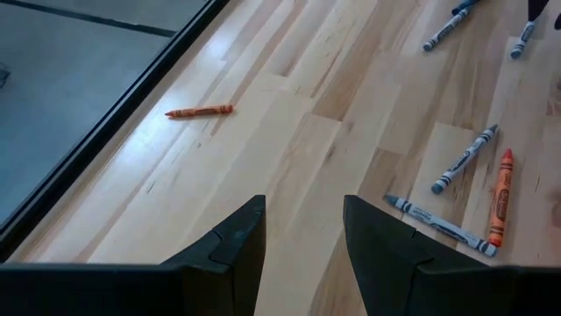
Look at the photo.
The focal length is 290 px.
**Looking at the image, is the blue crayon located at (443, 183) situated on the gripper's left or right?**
right

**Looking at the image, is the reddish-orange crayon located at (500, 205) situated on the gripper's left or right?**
right

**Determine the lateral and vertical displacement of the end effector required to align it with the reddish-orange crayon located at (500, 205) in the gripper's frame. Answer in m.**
0.168 metres to the right, 0.058 metres down

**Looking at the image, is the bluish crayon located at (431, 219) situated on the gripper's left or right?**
right

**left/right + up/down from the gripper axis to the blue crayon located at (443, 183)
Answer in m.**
0.131 metres to the right, 0.048 metres down

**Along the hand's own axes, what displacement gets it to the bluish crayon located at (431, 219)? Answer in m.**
0.115 metres to the right, 0.072 metres down, 0.109 metres forward

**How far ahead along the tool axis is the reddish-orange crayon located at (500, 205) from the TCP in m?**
0.108 metres

